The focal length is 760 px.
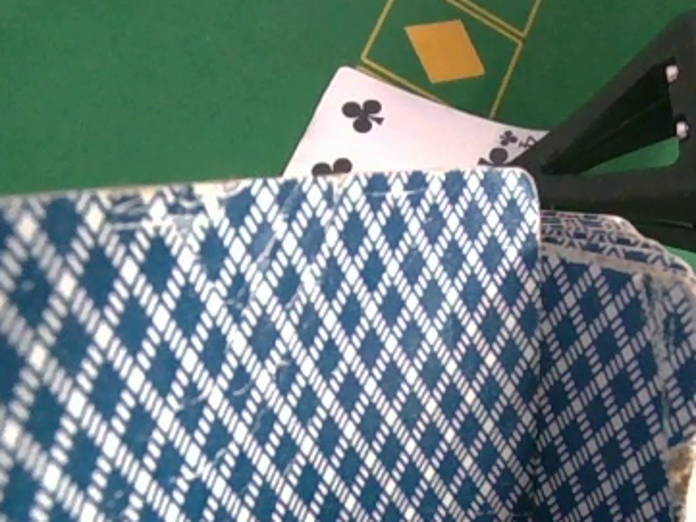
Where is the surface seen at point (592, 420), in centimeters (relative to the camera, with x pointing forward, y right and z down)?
(6.7, 2.2, 1.5)

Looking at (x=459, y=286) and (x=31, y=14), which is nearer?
(x=459, y=286)

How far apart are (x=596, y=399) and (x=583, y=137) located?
192 mm

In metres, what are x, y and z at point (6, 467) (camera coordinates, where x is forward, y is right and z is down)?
(0.042, -0.019, 0.011)

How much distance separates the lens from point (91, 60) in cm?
26.1

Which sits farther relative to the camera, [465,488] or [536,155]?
[536,155]

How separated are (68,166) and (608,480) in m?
0.224

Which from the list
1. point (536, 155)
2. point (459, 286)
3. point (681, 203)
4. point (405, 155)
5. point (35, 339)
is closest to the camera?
point (35, 339)

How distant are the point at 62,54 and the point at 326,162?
94mm

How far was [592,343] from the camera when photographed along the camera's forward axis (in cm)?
6.6

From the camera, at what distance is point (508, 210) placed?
0.065 m

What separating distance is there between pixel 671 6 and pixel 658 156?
0.082 meters

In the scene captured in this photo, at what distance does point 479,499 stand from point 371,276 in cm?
2.6

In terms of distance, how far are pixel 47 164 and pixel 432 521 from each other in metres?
0.219

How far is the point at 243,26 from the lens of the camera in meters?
0.277

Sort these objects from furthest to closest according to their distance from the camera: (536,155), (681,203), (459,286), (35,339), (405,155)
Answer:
(405,155) → (536,155) → (681,203) → (459,286) → (35,339)

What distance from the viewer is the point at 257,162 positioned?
0.268 metres

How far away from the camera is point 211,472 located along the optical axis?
51mm

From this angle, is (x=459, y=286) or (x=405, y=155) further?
(x=405, y=155)

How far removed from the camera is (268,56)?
27.7cm

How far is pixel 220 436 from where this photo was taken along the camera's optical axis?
0.051 metres

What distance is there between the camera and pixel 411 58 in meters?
0.291

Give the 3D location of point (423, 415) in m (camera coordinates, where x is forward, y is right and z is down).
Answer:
(0.063, 0.006, 0.013)
